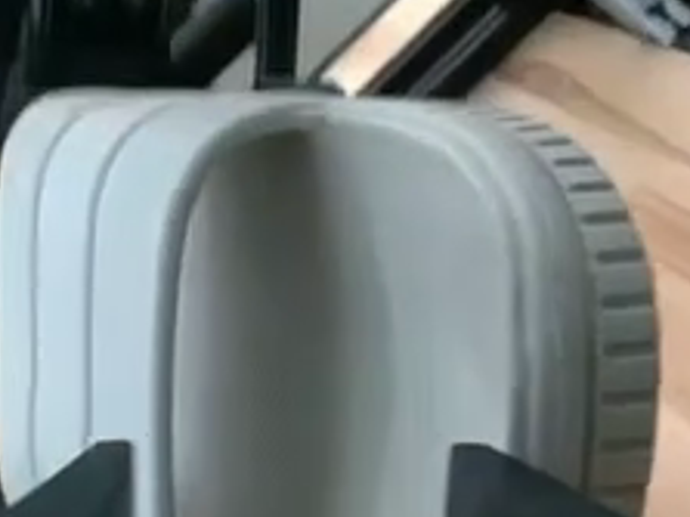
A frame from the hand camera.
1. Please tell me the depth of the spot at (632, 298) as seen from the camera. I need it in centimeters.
Close to 12.8 centimeters.
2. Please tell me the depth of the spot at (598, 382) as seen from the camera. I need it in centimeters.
Close to 12.4 centimeters.
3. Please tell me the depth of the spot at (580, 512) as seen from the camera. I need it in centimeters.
Close to 8.8 centimeters.
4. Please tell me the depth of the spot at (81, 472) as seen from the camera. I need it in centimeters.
Close to 9.2 centimeters.
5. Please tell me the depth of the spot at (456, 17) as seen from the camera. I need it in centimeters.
Close to 66.5 centimeters.
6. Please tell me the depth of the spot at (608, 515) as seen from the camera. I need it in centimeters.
Close to 8.8 centimeters.
